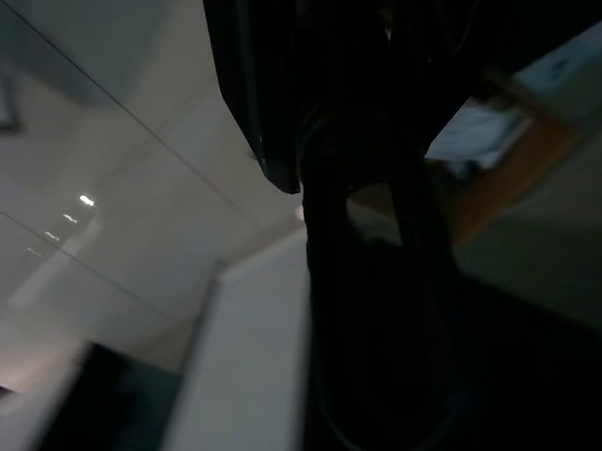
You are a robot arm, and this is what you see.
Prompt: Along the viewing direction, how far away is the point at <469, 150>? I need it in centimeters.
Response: 66.6

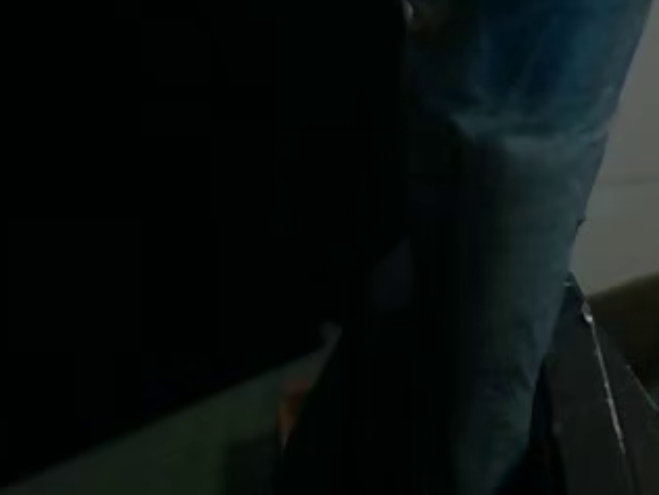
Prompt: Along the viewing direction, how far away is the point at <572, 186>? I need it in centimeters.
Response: 6.1

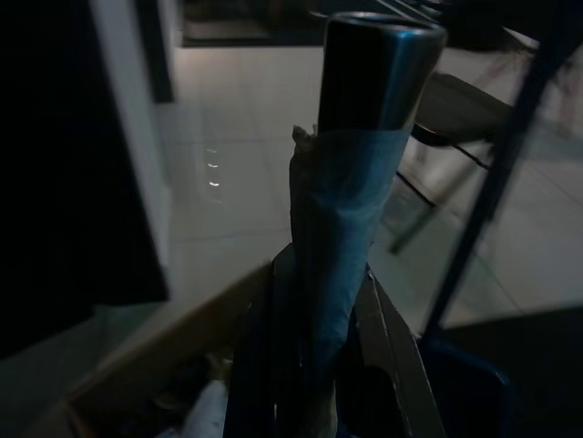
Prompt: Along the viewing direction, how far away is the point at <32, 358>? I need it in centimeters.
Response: 79.1

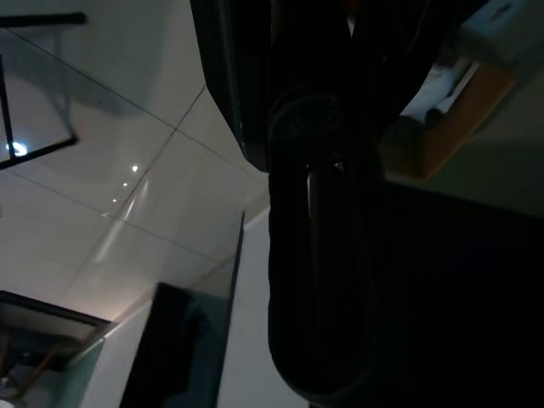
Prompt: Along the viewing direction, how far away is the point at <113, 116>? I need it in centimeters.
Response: 92.5

